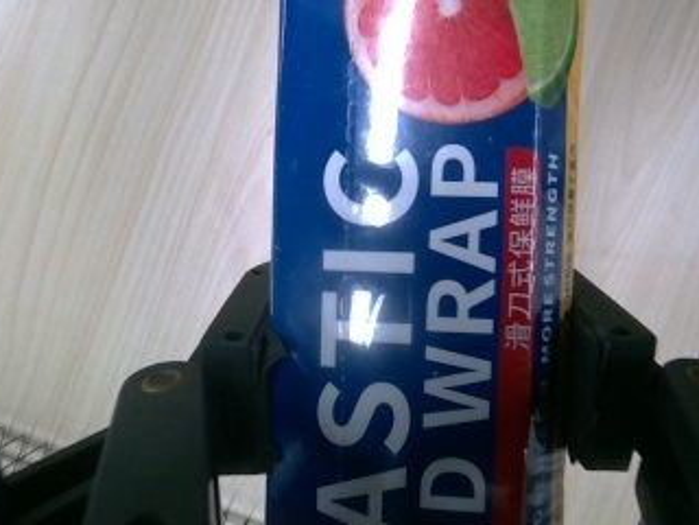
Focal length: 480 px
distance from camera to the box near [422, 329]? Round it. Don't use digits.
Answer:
seven centimetres
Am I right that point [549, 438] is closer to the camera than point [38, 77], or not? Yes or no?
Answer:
yes
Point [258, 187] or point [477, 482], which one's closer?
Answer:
point [477, 482]
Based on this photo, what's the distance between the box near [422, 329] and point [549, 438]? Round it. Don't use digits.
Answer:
three centimetres
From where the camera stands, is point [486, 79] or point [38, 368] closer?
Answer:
point [486, 79]
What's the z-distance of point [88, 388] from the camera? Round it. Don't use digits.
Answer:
twenty-six centimetres
